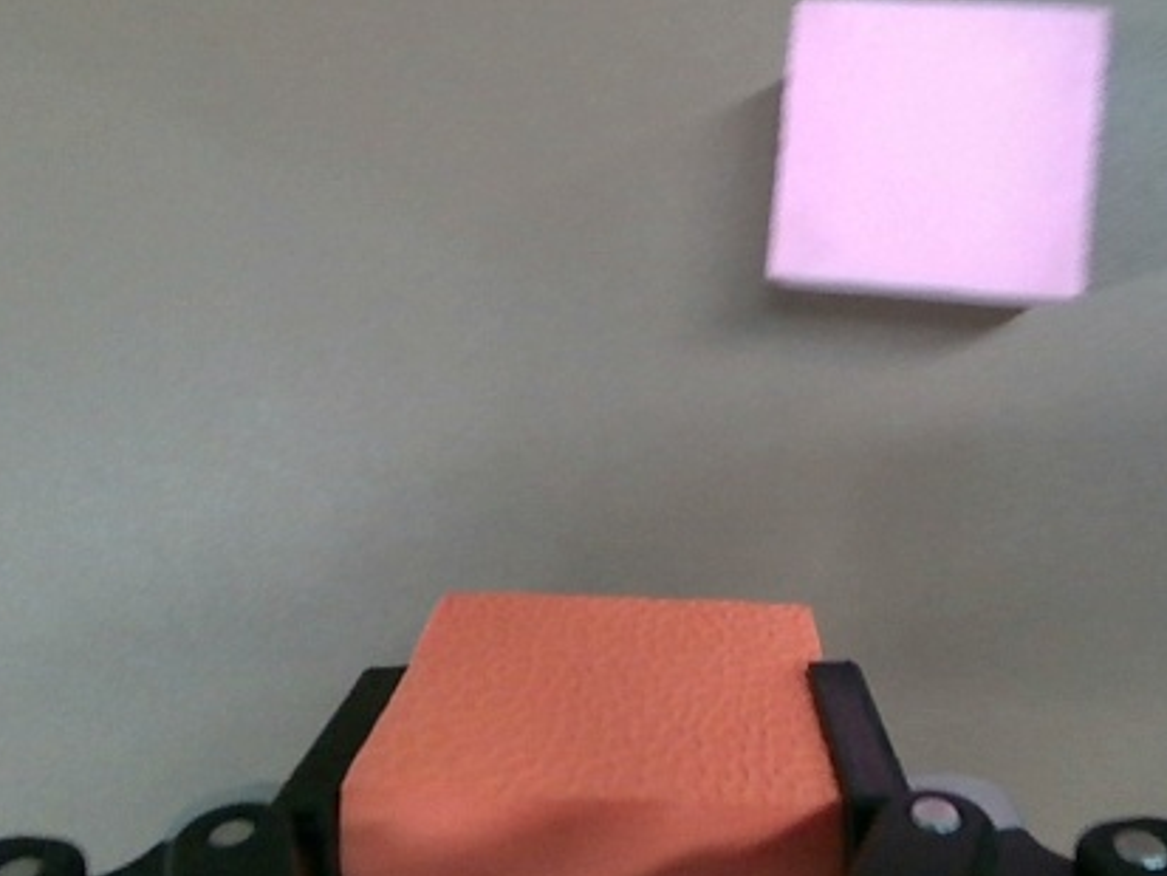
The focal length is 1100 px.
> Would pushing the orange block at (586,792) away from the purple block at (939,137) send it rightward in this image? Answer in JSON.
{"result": "no"}
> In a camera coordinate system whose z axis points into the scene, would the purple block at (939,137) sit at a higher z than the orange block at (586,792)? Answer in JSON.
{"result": "yes"}
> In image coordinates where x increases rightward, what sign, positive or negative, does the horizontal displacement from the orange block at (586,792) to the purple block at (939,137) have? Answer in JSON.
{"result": "positive"}
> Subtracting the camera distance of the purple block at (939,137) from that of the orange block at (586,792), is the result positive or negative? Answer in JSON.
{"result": "negative"}
